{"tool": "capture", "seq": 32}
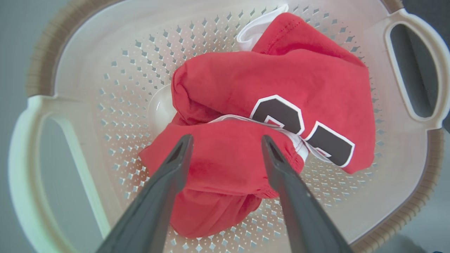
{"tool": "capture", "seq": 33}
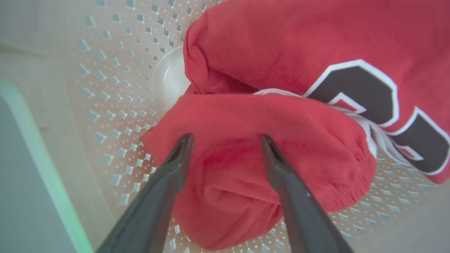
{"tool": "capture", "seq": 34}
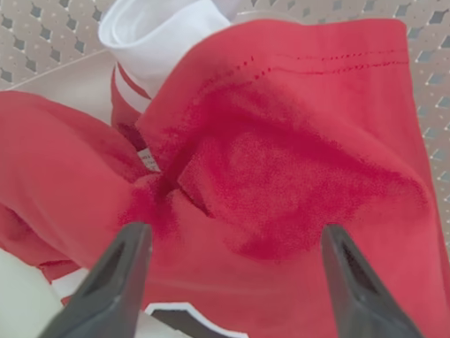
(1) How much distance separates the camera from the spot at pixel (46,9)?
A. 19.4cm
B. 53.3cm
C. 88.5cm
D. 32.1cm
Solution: A
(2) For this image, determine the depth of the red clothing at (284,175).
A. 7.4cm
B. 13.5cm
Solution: B
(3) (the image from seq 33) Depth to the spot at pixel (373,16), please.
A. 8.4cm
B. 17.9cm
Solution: A
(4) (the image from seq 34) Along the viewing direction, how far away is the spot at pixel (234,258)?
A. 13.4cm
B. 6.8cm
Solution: A
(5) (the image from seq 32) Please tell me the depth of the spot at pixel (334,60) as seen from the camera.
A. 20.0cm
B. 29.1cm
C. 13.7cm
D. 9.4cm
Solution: C
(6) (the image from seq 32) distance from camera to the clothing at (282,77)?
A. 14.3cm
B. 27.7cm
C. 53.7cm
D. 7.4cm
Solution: A
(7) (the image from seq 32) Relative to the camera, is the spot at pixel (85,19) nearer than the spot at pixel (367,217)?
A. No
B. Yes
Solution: B
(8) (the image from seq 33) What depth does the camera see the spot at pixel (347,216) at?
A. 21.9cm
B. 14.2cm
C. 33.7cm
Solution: B
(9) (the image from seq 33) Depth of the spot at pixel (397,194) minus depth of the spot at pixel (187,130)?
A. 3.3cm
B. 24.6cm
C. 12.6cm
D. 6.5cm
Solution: A
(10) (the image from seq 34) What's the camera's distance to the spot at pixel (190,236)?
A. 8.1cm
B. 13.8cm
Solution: B
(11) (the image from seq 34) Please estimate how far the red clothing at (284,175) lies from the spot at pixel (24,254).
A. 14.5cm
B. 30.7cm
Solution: A
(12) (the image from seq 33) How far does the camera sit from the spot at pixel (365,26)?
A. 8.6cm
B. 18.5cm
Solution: A
